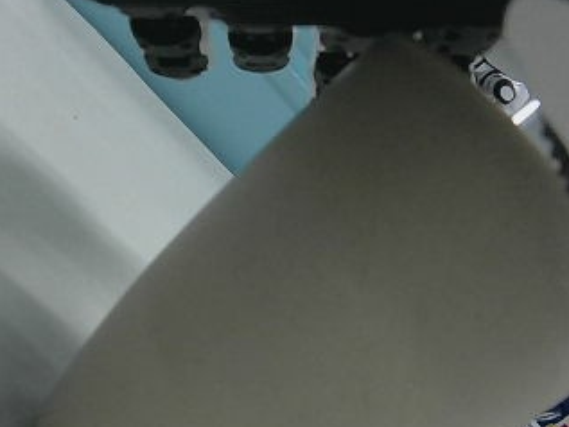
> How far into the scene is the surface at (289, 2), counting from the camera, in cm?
about 9.4cm
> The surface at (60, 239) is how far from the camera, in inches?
about 10.1in
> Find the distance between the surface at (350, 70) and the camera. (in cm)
about 12.4cm
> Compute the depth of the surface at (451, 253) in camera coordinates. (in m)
about 0.112m
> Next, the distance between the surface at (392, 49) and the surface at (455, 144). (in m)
about 0.017m
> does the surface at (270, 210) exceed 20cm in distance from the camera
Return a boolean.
false
